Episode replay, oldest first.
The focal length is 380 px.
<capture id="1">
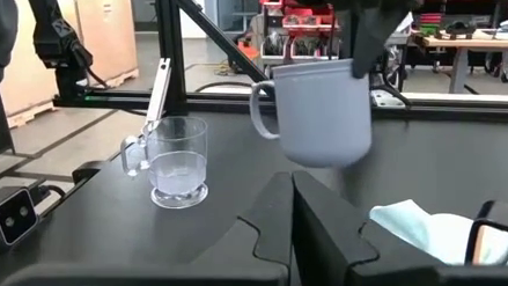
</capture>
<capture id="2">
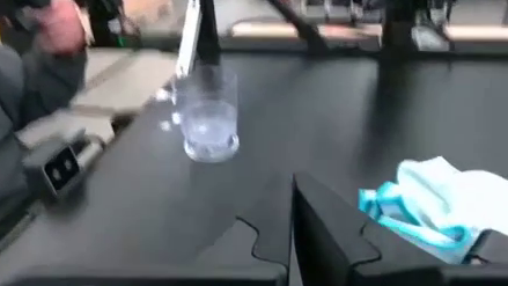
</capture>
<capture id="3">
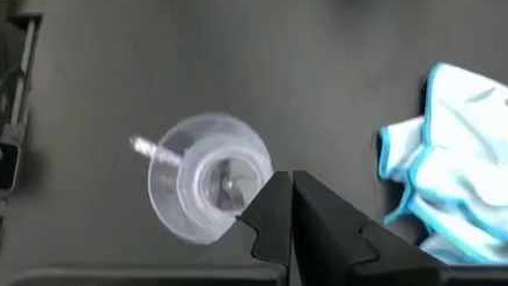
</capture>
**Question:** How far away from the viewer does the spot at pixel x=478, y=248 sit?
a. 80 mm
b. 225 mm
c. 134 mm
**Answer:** b.

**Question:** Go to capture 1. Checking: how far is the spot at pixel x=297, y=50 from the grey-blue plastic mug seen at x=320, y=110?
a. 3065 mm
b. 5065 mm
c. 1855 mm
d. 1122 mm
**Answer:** c.

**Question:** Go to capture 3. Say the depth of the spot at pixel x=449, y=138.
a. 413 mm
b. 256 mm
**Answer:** b.

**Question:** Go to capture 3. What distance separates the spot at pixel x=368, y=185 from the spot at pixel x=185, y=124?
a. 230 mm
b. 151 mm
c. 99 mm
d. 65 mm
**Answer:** b.

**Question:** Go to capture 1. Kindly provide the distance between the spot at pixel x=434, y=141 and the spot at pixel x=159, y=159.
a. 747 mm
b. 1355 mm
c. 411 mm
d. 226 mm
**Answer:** c.

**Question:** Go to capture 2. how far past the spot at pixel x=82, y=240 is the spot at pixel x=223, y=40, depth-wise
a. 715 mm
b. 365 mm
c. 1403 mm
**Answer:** b.

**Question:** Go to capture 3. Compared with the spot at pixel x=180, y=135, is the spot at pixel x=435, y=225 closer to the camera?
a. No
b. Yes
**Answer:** b.

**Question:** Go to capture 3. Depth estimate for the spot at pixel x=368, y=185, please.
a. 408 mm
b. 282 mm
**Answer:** b.

